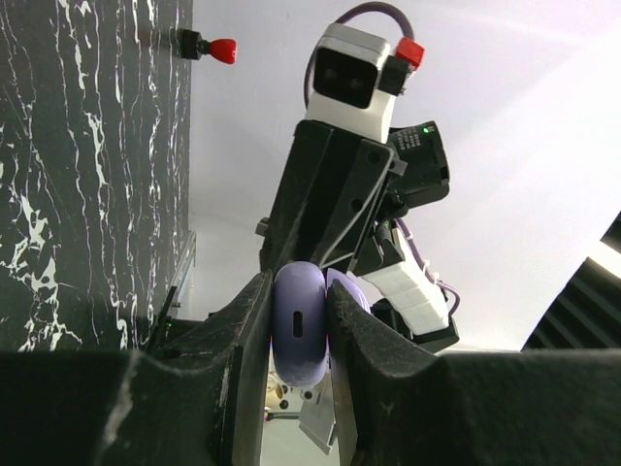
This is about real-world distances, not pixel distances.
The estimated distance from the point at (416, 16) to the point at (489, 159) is 318 mm.
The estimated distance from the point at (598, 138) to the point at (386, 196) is 701 mm.
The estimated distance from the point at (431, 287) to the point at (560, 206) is 563 mm.
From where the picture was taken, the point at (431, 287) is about 484 mm away.
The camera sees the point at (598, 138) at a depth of 777 mm.
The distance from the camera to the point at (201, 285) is 907 mm.
